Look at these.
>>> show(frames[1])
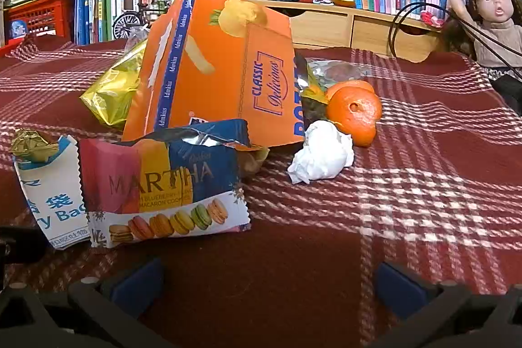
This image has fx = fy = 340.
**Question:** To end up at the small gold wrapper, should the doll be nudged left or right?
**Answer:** Left.

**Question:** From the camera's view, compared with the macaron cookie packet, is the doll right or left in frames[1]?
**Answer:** Right.

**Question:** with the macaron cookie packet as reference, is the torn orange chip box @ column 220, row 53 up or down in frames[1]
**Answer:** Up.

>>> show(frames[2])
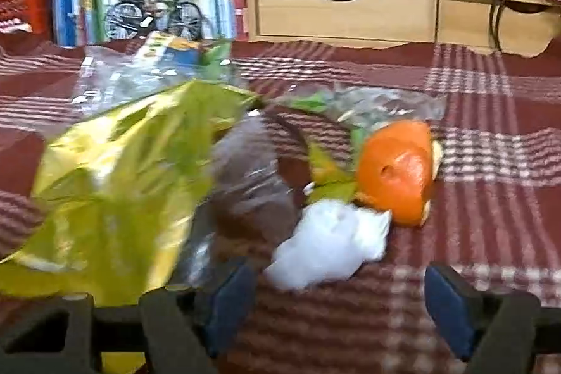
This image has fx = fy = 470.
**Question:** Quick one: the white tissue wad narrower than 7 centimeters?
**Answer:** Yes.

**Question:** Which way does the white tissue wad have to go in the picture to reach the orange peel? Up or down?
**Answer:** Up.

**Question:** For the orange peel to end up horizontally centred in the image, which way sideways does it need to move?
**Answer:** Left.

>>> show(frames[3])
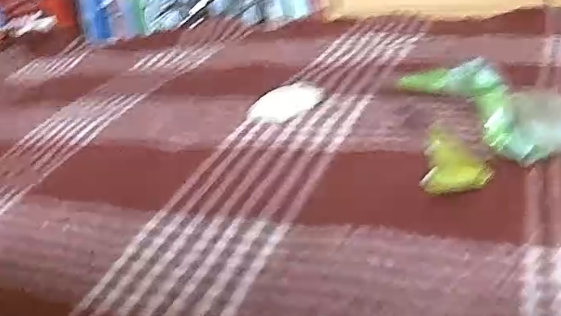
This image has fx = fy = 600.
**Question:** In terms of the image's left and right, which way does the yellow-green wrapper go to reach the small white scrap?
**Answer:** Left.

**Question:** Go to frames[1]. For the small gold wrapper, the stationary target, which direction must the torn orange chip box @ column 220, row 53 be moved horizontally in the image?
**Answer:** Left.

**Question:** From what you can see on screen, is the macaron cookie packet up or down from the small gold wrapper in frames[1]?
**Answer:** Down.

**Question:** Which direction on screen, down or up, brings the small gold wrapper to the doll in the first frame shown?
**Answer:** Up.

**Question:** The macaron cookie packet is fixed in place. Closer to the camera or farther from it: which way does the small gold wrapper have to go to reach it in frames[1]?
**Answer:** Closer.

